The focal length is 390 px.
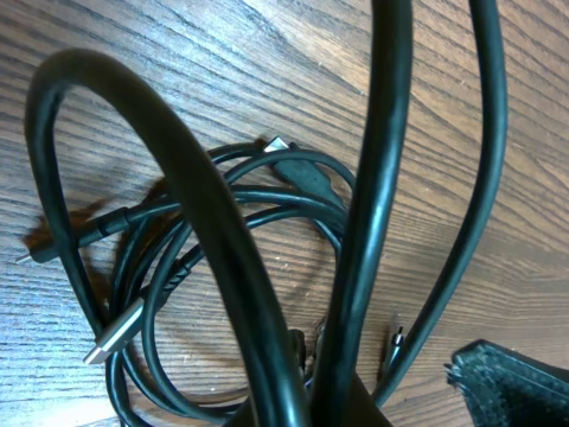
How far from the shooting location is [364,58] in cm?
15.8

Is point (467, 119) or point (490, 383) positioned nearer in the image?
point (490, 383)

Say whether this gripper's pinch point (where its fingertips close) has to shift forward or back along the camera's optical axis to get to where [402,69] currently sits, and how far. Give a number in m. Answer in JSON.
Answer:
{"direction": "back", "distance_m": 0.038}

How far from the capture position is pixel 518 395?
14.0 centimetres

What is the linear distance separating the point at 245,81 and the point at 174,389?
12.6 centimetres

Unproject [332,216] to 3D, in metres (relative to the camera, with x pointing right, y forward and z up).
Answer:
(0.021, 0.164, -0.001)

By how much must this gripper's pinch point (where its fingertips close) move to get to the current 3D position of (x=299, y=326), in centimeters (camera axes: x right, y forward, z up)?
(0.1, 9.5, -2.2)

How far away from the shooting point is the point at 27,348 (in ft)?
0.453

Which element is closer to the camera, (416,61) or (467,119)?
(416,61)

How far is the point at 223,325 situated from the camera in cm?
17.0

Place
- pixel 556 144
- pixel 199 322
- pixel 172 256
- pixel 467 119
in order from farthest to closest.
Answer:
pixel 556 144 → pixel 467 119 → pixel 199 322 → pixel 172 256

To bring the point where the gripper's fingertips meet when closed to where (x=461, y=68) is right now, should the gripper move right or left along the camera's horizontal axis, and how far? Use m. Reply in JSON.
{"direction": "right", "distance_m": 0.081}

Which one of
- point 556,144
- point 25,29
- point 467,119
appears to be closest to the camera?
point 25,29

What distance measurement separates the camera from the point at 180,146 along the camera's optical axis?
0.185ft

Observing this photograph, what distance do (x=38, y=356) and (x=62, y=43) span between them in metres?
0.104

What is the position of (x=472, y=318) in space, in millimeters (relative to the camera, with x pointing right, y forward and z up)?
(132, 260, -74)

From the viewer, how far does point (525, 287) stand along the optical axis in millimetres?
280

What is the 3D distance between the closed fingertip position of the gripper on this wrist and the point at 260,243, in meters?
0.075

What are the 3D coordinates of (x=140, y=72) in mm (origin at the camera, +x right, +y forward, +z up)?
(-45, 126, 45)

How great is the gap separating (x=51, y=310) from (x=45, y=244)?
2.5 cm

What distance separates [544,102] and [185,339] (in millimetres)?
240

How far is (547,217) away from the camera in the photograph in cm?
26.3

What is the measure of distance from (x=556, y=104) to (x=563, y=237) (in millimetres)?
116

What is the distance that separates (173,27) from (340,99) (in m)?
0.069

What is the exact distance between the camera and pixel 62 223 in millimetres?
122

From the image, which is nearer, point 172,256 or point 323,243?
point 172,256

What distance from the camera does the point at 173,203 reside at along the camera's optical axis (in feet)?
0.449
